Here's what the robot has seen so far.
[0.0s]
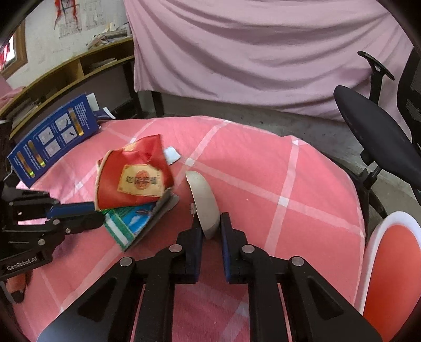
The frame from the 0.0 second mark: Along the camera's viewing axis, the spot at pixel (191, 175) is 0.129 m out.
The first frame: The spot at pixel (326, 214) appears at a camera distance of 0.123 m.
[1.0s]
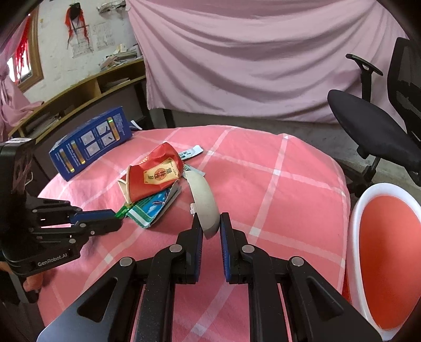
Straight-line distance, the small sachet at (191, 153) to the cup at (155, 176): 0.081 m.
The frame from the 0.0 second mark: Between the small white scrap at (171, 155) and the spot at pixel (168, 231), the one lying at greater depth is the small white scrap at (171, 155).
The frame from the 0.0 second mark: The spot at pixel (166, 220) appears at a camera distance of 0.129 m.
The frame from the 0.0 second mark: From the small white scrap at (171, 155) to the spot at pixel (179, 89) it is 0.905 m.
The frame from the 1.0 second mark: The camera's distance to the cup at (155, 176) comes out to 0.194 m.
